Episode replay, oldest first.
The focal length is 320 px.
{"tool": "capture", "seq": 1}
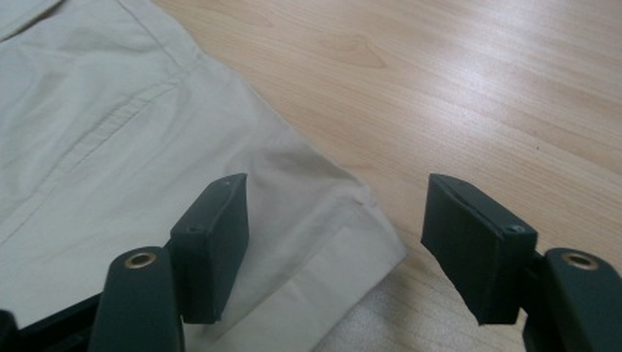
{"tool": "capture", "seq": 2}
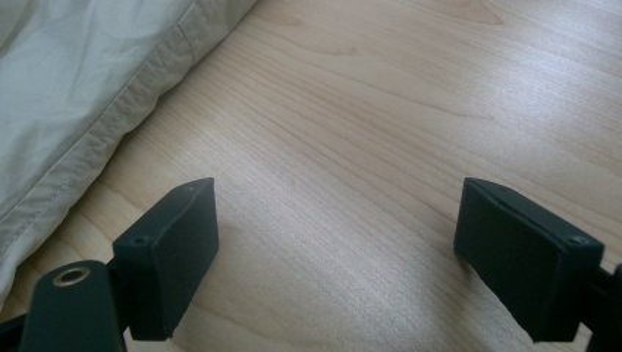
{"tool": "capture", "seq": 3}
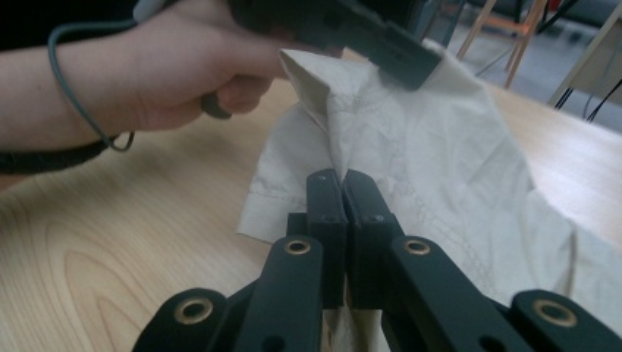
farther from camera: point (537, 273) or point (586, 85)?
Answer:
point (586, 85)
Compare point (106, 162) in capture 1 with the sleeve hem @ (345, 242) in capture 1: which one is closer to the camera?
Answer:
the sleeve hem @ (345, 242) in capture 1
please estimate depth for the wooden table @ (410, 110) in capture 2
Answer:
13.0 centimetres
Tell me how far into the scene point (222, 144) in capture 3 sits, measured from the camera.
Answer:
26.7 centimetres
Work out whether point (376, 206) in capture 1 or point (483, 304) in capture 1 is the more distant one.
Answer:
point (376, 206) in capture 1
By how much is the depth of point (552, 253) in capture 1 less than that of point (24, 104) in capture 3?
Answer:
9.0 centimetres
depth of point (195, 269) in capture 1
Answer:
6.4 centimetres
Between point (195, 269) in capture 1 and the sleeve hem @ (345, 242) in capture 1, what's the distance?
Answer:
4.4 centimetres
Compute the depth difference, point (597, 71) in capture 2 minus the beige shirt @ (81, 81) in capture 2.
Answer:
4.1 centimetres
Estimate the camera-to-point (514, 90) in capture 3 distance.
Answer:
198.1 centimetres
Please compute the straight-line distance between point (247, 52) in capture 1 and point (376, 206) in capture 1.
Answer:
10.5 centimetres
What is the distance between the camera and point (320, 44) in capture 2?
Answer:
14.9 centimetres
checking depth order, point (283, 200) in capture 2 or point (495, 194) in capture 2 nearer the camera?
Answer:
point (495, 194) in capture 2
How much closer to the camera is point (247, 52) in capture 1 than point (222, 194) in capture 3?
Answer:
6.1 centimetres
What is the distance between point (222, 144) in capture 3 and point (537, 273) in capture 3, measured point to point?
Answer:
24.1 centimetres
